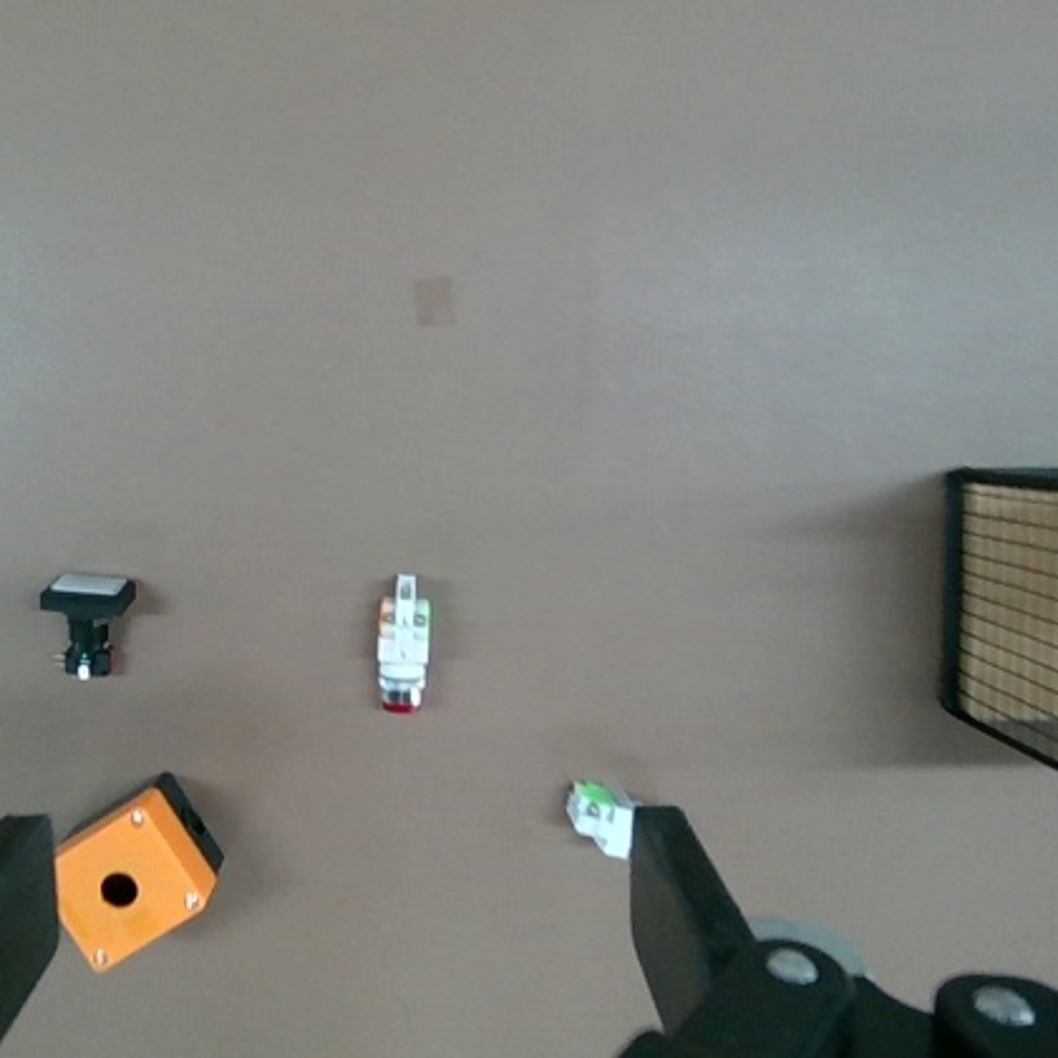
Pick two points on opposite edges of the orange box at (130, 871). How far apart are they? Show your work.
Actual size ≈ 7.6 cm
Edges: (97, 820), (168, 930)
Size in pixels = √((168 − 97)² + (930 − 820)²) = 131 px
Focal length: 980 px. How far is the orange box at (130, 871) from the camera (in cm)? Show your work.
Depth = focal length × actual size ÷ size in pixels = 980 × 7.6 ÷ 131 = 56.9 cm
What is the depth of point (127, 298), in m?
0.61
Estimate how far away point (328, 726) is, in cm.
62.1
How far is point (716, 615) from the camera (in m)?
0.62
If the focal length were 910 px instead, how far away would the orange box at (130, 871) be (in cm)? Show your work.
Depth = focal length × actual size ÷ size in pixels = 910 × 7.6 ÷ 131 = 52.8 cm
